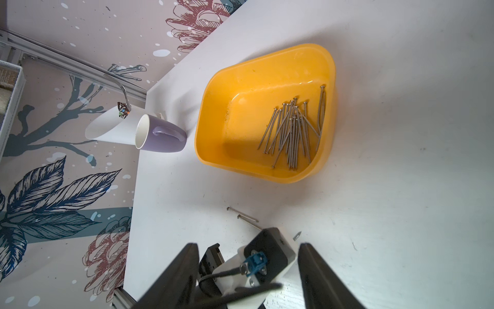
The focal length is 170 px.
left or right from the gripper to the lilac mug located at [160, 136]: left
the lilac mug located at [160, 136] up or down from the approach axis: down
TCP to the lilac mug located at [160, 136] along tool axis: 317 mm
